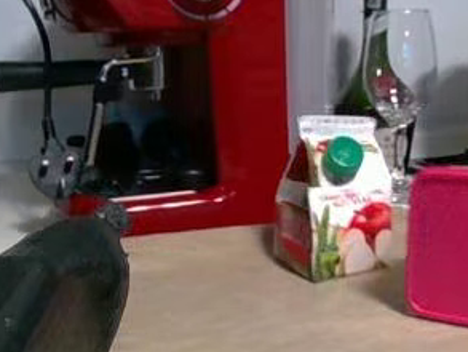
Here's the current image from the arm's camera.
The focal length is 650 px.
**Question:** Not the length, the width: how wide is the small juice carton at <325, 197>?
**Answer:** The small juice carton at <325, 197>: about 9.0 cm.

**Question:** I need to know which of the pink lidded box at <464, 245> and the small juice carton at <325, 197> is farther from the camera.
**Answer:** The small juice carton sits farther back.

**Question:** Find the distance between the dark bottle at <369, 53> and the camera.
**Answer:** Maybe 75.0 cm.

